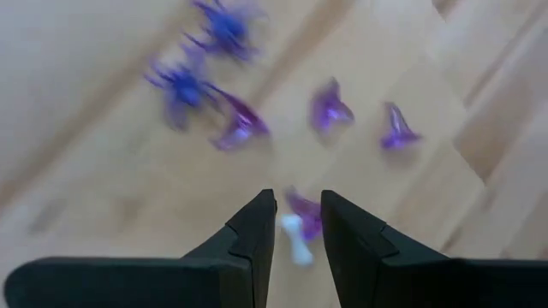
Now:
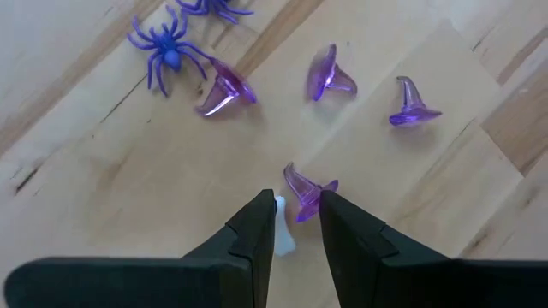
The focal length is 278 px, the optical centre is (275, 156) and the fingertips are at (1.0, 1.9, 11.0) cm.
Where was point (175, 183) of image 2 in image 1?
[194, 210]
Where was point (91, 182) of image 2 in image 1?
[112, 214]
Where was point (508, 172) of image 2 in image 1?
[473, 182]
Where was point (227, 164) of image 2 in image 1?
[241, 190]
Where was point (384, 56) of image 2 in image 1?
[375, 87]
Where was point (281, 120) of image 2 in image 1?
[288, 147]
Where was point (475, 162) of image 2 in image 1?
[448, 175]
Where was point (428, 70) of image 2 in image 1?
[410, 98]
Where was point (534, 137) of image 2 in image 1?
[491, 151]
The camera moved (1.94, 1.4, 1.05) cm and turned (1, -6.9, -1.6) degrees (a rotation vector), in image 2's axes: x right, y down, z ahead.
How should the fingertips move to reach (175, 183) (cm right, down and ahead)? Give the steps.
In image 1: (194, 210)
Lens distortion: small
Without the rotation = (194, 210) rotated by (-1, 6.9, 1.6) degrees = (228, 212)
Parallax in x = 228 - 175 = 53 px
Pixels from centre = 228 - 275 = -47 px
Depth = (focal length * move right - pixels from centre * move ahead) / parallax = (278 * 1.94 - (-47) * 1.05) / 53 = (539.32 - (-49.35)) / 53 = 588.67 / 53 = 11.1 cm
Right of the camera = (x - centre x) * depth / focal length = (175 - 275) * 11.1 / 278 = -4.0 cm
Down from the camera = (y - centre y) * depth / focal length = (183 - 156) * 11.1 / 278 = 1.1 cm
From the fingertips = (right, down, depth) - fingertips = (-4.0, 1.1, 11.1) - (1.0, 1.9, 11.0) = (-5.0, -0.8, 0.1) cm
If I closed now, would that point be between the fingertips? no
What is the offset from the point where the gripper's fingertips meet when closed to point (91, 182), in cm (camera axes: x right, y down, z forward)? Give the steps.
In image 1: (112, 214)
Lens distortion: small
Without the rotation = (112, 214) rotated by (-1, 6.9, 1.6) degrees = (152, 212)
Parallax in x = 152 - 91 = 61 px
Pixels from centre = 152 - 275 = -123 px
Depth = (focal length * move right - pixels from centre * move ahead) / parallax = (278 * 1.94 - (-123) * 1.05) / 61 = (539.32 - (-129.15)) / 61 = 668.47 / 61 = 11.0 cm
Right of the camera = (x - centre x) * depth / focal length = (91 - 275) * 11.0 / 278 = -7.3 cm
Down from the camera = (y - centre y) * depth / focal length = (182 - 156) * 11.0 / 278 = 1.0 cm
From the fingertips = (right, down, depth) - fingertips = (-7.3, 1.0, 11.0) - (1.0, 1.9, 11.0) = (-8.3, -0.9, 0.0) cm
If I closed now, would that point be between the fingertips? no
